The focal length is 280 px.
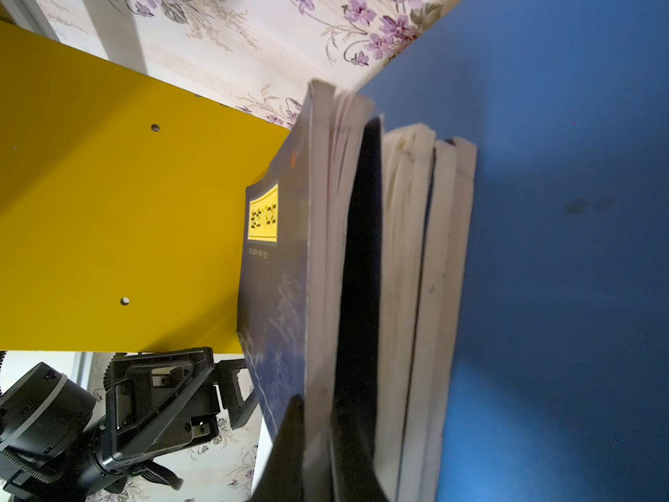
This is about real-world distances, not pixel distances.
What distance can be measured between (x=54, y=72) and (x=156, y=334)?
0.190 meters

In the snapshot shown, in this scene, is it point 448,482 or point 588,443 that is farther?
point 448,482

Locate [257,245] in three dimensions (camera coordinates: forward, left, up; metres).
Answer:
(0.175, 0.049, 0.003)

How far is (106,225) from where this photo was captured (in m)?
0.197

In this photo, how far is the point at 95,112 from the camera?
0.193m

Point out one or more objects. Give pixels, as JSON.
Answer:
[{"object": "top navy book", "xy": [277, 269]}]

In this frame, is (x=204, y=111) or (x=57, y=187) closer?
(x=57, y=187)

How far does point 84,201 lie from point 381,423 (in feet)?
0.774

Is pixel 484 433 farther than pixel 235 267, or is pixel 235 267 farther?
pixel 235 267

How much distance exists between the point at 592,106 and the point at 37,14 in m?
0.337

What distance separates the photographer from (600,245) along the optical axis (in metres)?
0.077

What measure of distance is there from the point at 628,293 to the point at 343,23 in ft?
0.814

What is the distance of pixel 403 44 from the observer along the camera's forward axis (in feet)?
0.763

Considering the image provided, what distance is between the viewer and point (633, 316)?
0.231 feet

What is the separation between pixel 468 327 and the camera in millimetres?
104

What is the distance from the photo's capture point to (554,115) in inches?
3.53

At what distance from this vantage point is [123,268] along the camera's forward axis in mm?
202

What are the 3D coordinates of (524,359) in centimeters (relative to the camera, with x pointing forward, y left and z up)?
(8.8, -5.6, -3.0)
